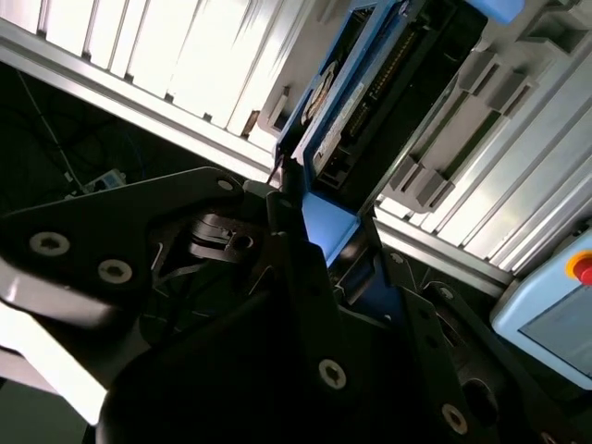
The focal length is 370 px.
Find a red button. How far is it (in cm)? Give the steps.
Pixel: (583, 268)
Opposite edges: (582, 258), (582, 284)
Span in pixels = 284 - 258 = 26 px
Physical span ≈ 2.7 cm
Depth = focal length * physical span / span in pixels = 370 * 2.7 / 26 = 38.4 cm
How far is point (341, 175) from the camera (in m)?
0.131
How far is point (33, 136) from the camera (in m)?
1.210
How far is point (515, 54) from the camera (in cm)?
31.9
